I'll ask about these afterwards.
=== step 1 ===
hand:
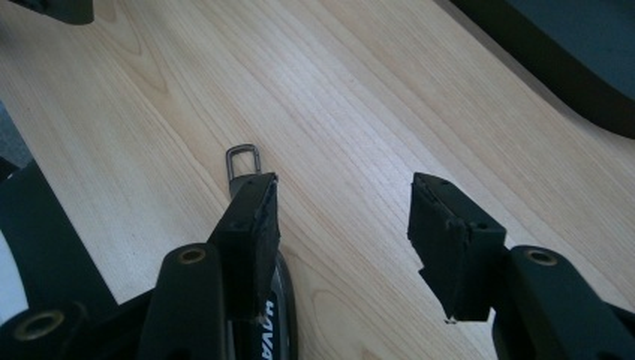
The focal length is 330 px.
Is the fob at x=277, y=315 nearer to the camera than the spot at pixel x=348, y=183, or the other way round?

fob at x=277, y=315

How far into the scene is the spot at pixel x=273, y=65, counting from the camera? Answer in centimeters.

23.1

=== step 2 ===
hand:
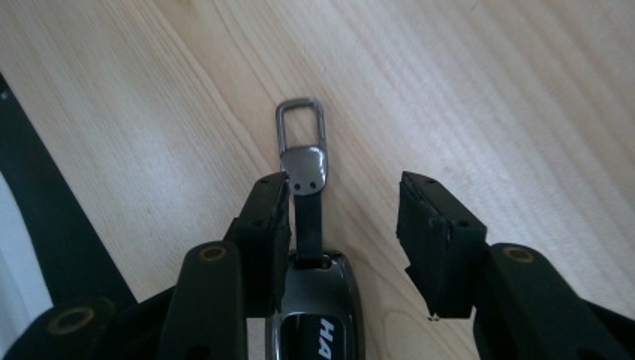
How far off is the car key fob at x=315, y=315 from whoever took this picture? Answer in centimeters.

12.9

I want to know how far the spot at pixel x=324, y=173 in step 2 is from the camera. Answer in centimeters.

13.9

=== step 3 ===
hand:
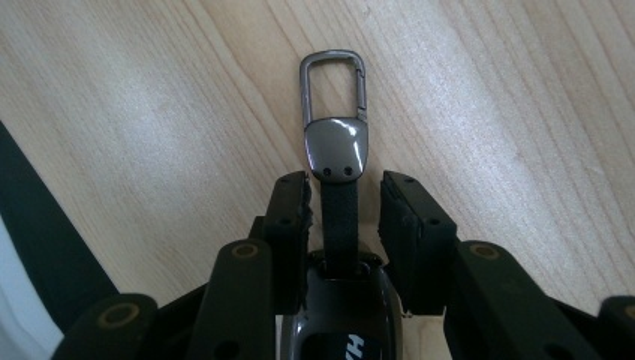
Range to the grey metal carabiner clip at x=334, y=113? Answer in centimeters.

11.3

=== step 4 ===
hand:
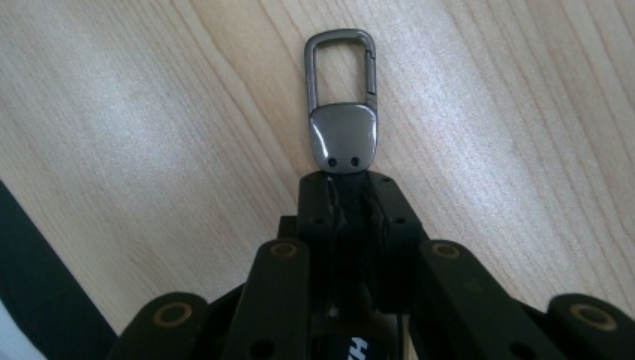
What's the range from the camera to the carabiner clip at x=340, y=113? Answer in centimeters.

8.8

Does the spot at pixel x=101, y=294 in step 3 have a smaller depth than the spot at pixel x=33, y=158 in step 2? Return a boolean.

true

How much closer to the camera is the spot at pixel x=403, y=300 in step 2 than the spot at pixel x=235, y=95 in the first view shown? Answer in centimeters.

8.2

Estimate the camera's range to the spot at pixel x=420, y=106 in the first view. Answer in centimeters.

21.7

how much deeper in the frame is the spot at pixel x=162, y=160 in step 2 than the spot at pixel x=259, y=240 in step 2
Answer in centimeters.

8.3

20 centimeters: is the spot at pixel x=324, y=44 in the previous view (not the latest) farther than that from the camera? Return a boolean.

false

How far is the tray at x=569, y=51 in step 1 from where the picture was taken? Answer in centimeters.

18.9

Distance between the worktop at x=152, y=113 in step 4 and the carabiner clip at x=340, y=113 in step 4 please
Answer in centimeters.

6.4

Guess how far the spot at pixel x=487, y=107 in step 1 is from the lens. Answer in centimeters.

21.4

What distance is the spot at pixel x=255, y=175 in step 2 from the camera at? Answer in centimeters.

15.1

